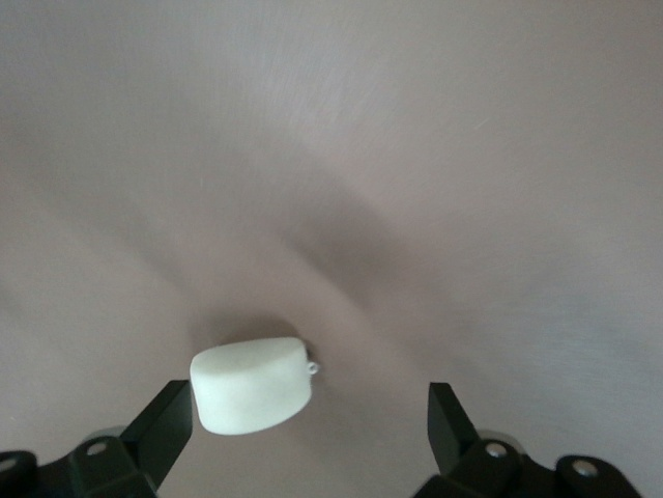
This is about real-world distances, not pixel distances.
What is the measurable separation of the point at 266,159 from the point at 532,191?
13.6 centimetres

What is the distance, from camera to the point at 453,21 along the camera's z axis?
18.9 centimetres

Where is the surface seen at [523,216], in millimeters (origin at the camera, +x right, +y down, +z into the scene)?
(95, -19, 202)

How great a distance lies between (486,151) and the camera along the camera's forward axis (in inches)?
7.80

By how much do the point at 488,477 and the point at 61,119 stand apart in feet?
0.85

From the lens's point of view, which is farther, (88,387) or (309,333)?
(88,387)

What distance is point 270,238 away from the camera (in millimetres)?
220

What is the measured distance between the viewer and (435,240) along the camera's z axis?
0.21 meters

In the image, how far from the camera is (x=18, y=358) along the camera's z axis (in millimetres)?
255

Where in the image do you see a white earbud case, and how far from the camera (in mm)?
(252,383), 193 mm

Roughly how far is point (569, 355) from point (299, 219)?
16.1 centimetres

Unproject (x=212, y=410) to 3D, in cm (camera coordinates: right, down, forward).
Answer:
(-5.9, 7.6, 19.3)

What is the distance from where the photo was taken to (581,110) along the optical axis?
0.19 m

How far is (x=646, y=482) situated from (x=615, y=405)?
49 millimetres

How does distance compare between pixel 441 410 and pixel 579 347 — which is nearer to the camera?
pixel 441 410

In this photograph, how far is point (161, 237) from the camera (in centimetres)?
22.7

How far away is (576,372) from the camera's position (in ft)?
0.70

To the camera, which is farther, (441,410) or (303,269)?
(303,269)
